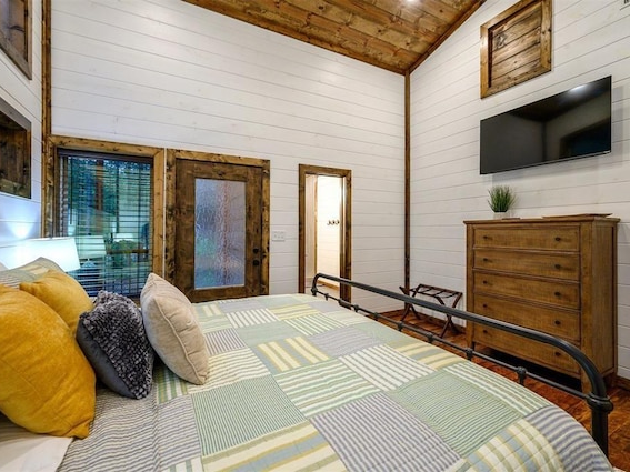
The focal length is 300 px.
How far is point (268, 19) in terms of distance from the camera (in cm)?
341

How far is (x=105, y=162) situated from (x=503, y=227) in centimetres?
374

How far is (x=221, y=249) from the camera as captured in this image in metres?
3.27

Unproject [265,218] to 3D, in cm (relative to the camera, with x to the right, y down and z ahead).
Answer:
(-58, -21, 344)

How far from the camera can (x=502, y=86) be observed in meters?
3.24

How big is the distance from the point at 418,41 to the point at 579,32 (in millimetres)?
1761

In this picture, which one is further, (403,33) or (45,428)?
(403,33)

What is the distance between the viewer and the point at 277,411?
0.93 meters

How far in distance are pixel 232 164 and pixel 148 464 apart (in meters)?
2.94

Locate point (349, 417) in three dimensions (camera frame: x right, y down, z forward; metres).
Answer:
(0.10, 0.55, 0.91)

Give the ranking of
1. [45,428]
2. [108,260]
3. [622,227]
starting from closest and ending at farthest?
[45,428], [622,227], [108,260]

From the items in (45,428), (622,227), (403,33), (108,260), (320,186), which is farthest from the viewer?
(320,186)

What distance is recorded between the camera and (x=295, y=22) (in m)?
3.48

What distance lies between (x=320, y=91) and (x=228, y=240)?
2200 mm

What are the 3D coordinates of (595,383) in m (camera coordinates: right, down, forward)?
(0.91, 0.48, 0.99)

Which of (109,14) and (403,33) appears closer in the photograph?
(109,14)

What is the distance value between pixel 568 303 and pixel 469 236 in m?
0.97

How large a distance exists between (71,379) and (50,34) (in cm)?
314

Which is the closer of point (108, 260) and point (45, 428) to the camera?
point (45, 428)

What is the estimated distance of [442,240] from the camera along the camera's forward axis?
387 cm

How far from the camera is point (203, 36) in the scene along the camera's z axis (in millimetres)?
3154

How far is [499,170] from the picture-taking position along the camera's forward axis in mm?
3166

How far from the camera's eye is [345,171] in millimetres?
3953
